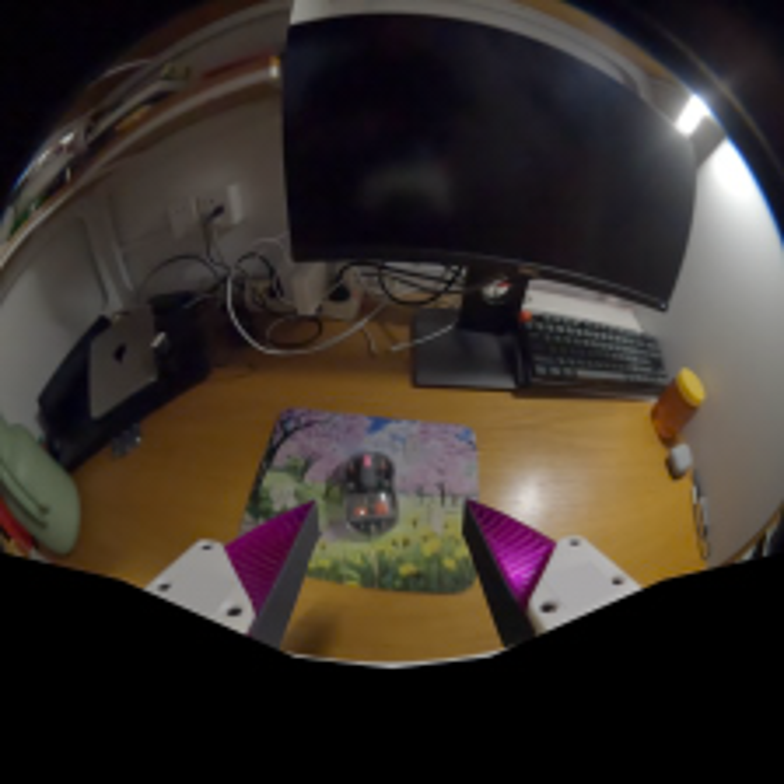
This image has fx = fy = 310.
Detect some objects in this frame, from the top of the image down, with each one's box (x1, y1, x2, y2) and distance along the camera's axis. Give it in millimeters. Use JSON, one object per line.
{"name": "white wall socket", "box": [196, 182, 245, 228], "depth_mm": 440}
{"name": "white wall socket", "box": [168, 196, 196, 238], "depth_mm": 445}
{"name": "black keyboard", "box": [522, 315, 668, 396], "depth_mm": 422}
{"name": "floral mouse pad", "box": [242, 410, 480, 592], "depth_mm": 306}
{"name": "black computer mouse", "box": [343, 452, 399, 536], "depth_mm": 302}

